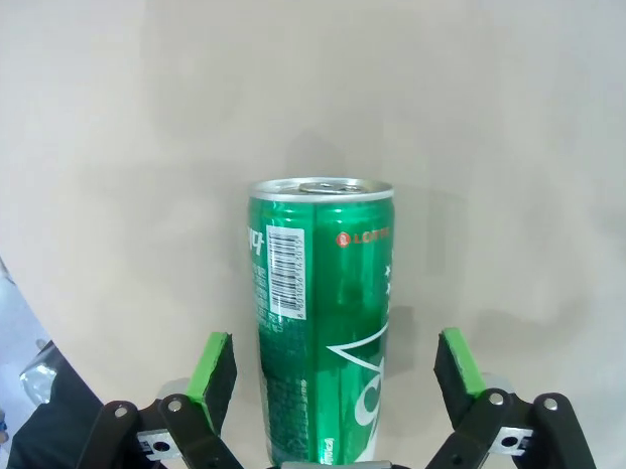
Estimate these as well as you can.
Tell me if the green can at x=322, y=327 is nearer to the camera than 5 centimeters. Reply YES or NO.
NO.
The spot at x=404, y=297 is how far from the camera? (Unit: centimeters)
About 16.1 centimeters from the camera.
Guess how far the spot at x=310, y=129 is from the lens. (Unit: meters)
The camera is 0.146 meters from the spot at x=310, y=129.
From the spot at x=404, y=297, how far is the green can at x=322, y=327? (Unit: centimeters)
I'd say 6.4 centimeters.
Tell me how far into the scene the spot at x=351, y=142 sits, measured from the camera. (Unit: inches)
5.8 inches from the camera.
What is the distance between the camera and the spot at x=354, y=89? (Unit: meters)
Its depth is about 0.141 meters.
